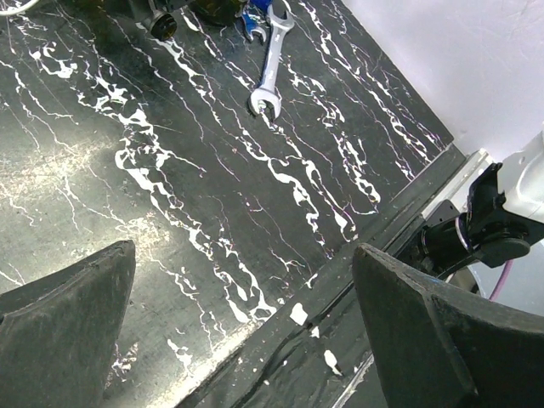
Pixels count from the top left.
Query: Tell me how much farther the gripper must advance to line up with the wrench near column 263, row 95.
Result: Approximately 32.3 cm
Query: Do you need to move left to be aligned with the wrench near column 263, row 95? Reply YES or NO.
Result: NO
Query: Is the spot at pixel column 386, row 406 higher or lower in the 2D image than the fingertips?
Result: Lower
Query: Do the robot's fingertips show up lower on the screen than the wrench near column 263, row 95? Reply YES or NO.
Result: YES
